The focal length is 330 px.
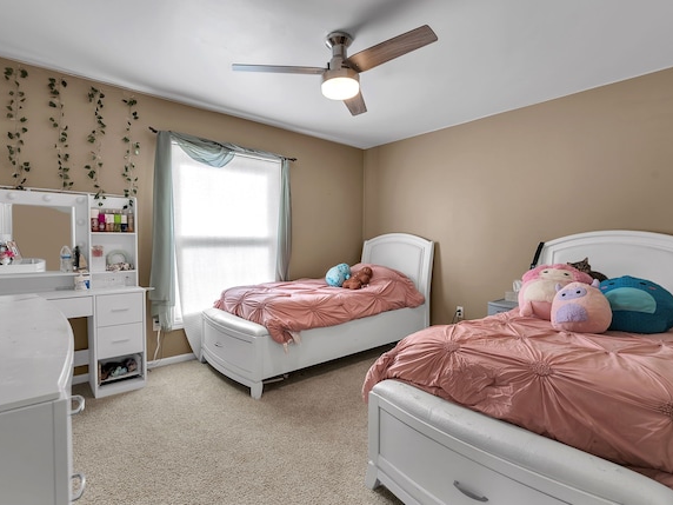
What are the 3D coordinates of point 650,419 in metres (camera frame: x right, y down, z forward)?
(0.99, 0.53, 1.04)

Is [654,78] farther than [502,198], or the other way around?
[502,198]

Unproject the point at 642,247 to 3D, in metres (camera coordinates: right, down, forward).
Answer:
(2.31, -0.04, 2.50)

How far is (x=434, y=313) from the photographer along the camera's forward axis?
13.1ft

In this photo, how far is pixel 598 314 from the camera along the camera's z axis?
5.95ft

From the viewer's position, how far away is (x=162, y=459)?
1893 mm

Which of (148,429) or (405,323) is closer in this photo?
(148,429)

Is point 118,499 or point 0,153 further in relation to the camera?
point 0,153

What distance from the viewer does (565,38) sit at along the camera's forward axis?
2116mm

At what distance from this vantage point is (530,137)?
125 inches

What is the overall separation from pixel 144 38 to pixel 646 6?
2.98m

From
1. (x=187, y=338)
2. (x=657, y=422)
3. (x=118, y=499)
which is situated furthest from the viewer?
(x=187, y=338)

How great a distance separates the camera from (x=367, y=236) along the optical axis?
4.83 m

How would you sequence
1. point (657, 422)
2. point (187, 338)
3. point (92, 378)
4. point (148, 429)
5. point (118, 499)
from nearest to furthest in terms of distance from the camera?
point (657, 422) < point (118, 499) < point (148, 429) < point (92, 378) < point (187, 338)

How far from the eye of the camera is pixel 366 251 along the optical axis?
457 cm

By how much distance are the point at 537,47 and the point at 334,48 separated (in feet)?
4.47

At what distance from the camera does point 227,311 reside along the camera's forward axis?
3088 millimetres

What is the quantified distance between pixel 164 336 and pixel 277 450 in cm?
185

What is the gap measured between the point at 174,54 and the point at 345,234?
285cm

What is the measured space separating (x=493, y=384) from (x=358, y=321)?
1881 millimetres

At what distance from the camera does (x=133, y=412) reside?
2.38 metres

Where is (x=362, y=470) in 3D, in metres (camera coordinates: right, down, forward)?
(0.14, 1.18, 1.80)

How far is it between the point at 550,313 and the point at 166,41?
3059 mm
